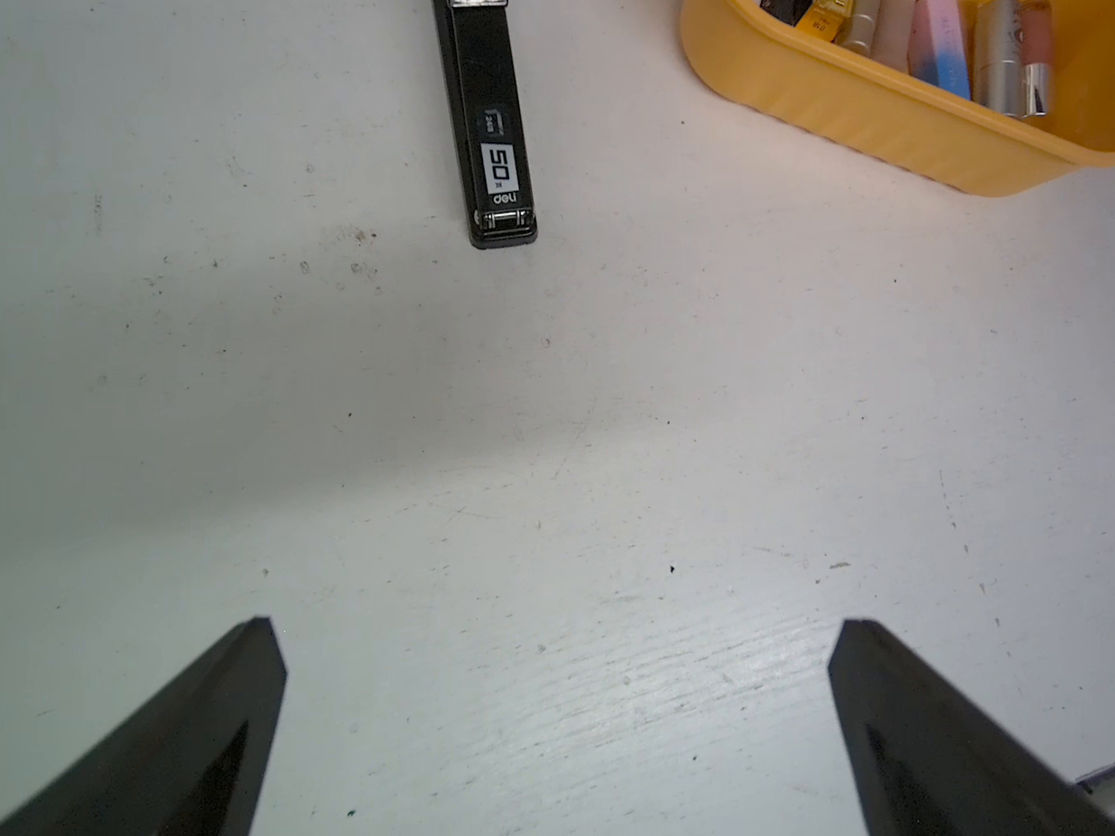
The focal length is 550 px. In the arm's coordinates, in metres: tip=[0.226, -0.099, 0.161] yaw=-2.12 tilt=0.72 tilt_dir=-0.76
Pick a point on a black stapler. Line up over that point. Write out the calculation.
Black stapler: pixel (486, 64)
Going straight down, the gripper lands at: (513, 544)
Offset right in the image ≈ -0.019 m
Offset up in the image ≈ 0.185 m
Image right, in the arm's axes = (cos(yaw), sin(yaw)) = (cos(-2.12), sin(-2.12)) = (-0.522, -0.853)
Image up, in the arm's axes = (-sin(yaw), cos(yaw)) = (0.853, -0.522)
Move = offset right * image right + offset up * image up = -0.019 * (-0.522, -0.853) + 0.185 * (0.853, -0.522) = (0.168, -0.080) m
New position = tip + move = (0.226, -0.099) + (0.168, -0.080) = (0.394, -0.179) m
Distance to move = sqrt(0.168^2 + (-0.080)^2) = 0.186 m
Lined up already (within 0.02 m)? 0.186 >= 0.02, so no
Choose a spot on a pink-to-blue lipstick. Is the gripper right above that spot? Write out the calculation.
Pink-to-blue lipstick: pixel (940, 43)
Going straight down, the gripper lands at: (513, 544)
Offset right in the image ≈ 0.227 m
Offset up in the image ≈ 0.244 m
Image right, in the arm's axes = (cos(yaw), sin(yaw)) = (cos(-2.12), sin(-2.12)) = (-0.522, -0.853)
Image up, in the arm's axes = (-sin(yaw), cos(yaw)) = (0.853, -0.522)
Move = offset right * image right + offset up * image up = 0.227 * (-0.522, -0.853) + 0.244 * (0.853, -0.522) = (0.090, -0.321) m
New position = tip + move = (0.226, -0.099) + (0.090, -0.321) = (0.316, -0.420) m
Distance to move = sqrt(0.090^2 + (-0.321)^2) = 0.333 m
Lined up (within 0.02 m)? 0.333 >= 0.02, so no
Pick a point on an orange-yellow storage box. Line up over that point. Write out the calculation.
Orange-yellow storage box: pixel (863, 107)
Going straight down, the gripper lands at: (513, 544)
Offset right in the image ≈ 0.161 m
Offset up in the image ≈ 0.190 m
Image right, in the arm's axes = (cos(yaw), sin(yaw)) = (cos(-2.12), sin(-2.12)) = (-0.522, -0.853)
Image up, in the arm's axes = (-sin(yaw), cos(yaw)) = (0.853, -0.522)
Move = offset right * image right + offset up * image up = 0.161 * (-0.522, -0.853) + 0.190 * (0.853, -0.522) = (0.078, -0.237) m
New position = tip + move = (0.226, -0.099) + (0.078, -0.237) = (0.304, -0.336) m
Distance to move = sqrt(0.078^2 + (-0.237)^2) = 0.250 m
Lined up already (within 0.02 m)? 0.250 >= 0.02, so no
